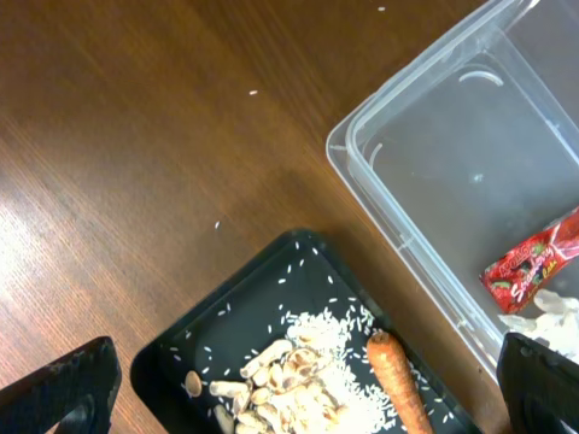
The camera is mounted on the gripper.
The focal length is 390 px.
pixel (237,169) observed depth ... 0.34 meters.
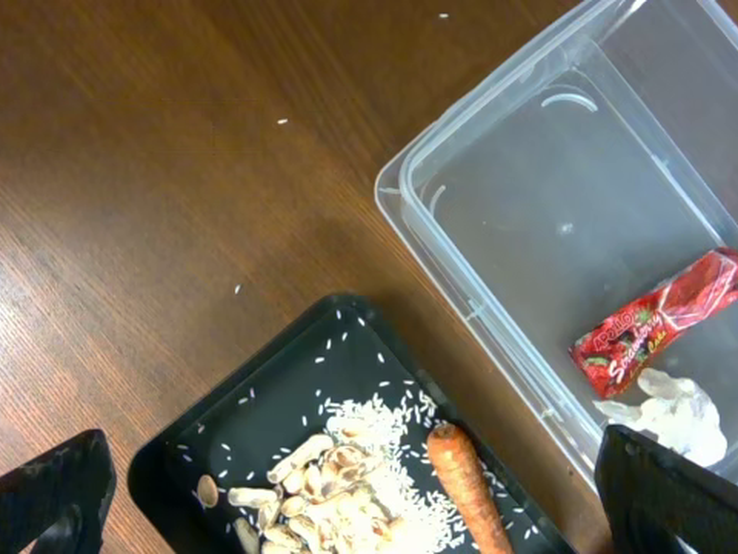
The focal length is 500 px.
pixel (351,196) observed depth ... 0.34 meters.
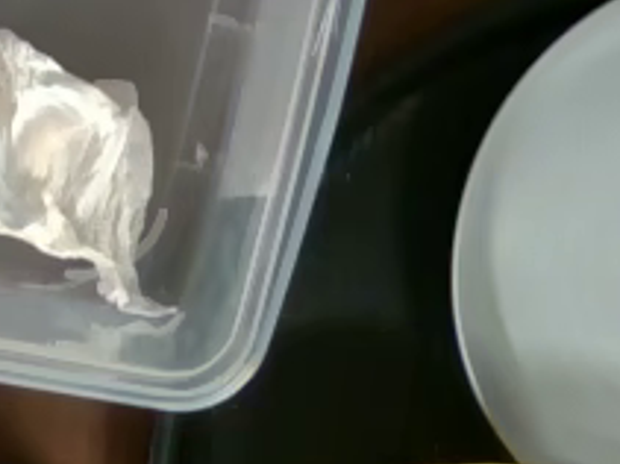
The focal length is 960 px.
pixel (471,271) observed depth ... 0.32 meters.
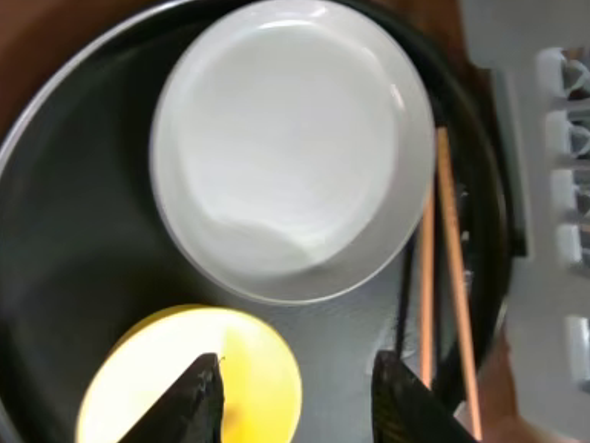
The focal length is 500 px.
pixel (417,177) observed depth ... 0.34 meters.
